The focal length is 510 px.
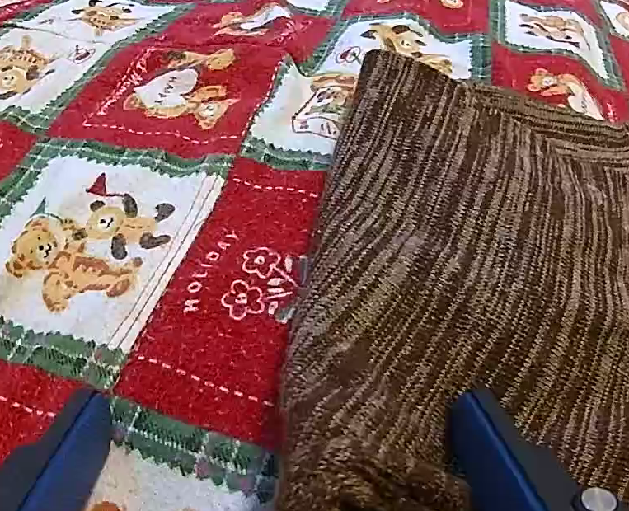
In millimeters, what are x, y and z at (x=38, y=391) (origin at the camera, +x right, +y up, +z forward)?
(-66, -33, 105)

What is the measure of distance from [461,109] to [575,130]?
6.1 cm

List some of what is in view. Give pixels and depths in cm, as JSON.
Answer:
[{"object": "rolled cuff", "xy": [356, 505], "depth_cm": 8.4}, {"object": "brown knitted sweater", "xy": [588, 267], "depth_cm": 13.1}]

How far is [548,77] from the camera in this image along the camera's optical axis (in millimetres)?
233

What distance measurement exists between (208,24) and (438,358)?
0.693 feet

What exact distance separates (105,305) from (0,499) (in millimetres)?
68

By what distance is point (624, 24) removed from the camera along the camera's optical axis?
0.325 m

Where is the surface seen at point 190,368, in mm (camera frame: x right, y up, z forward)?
(-29, -27, 115)

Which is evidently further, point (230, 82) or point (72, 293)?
point (230, 82)

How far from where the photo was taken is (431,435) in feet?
0.324

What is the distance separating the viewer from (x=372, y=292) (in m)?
0.118

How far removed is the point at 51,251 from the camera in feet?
0.440

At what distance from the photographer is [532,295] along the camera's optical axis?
12.1cm

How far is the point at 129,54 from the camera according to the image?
0.703 feet

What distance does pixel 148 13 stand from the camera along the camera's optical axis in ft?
0.815

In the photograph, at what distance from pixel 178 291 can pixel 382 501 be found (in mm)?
76

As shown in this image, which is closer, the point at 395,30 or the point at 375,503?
the point at 375,503

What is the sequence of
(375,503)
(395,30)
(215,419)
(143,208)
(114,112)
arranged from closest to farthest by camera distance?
(375,503)
(215,419)
(143,208)
(114,112)
(395,30)
